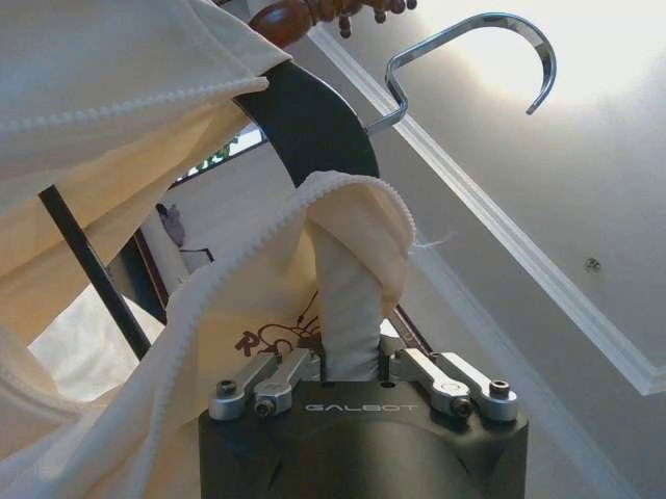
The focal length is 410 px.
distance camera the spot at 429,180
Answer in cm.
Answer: 333.5 centimeters.
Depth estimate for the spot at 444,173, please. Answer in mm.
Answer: 3123 millimeters.
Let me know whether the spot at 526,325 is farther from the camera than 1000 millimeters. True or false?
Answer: True.
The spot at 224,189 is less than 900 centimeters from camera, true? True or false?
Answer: True.
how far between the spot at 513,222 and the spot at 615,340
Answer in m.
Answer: 0.950 meters.
